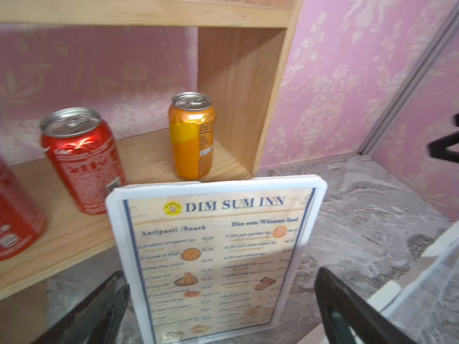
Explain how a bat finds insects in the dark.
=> Most insect-eating bats make high-pitched calls and listen for the echoes that bounce off their prey.
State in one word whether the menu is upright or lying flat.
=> Upright
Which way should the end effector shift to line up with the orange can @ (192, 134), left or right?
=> left
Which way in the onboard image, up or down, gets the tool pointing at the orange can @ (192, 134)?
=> up
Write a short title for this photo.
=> Menu beside a shelf of cans
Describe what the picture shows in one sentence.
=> A printed menu stands in front of a wooden shelf holding drink cans, with pink patterned wallpaper behind and dark gripper fingers at the bottom edge.
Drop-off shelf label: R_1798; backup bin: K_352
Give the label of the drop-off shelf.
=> R_1798
